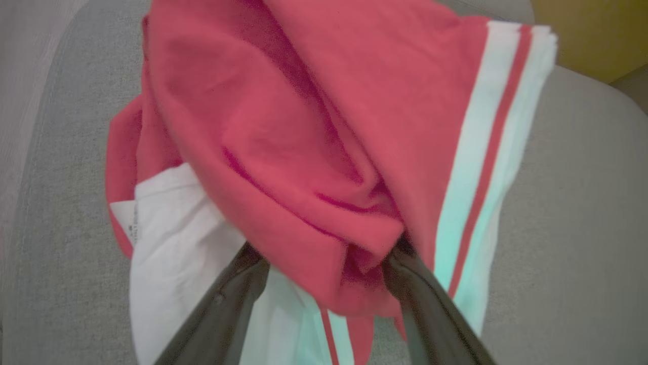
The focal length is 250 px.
Input: For this photo, is the spot at pixel column 108, row 93 or the spot at pixel column 82, row 246 closer to the camera?
Output: spot at pixel column 82, row 246
Input: From the camera, how far is the spot at pixel column 38, row 207? Answer in millimetres. Number only.
Output: 178
Input: I'd like to know how much farther the spot at pixel column 97, row 81 is than the spot at pixel column 74, row 209 from where the camera is. Answer in millimetres. Number only.
Output: 43
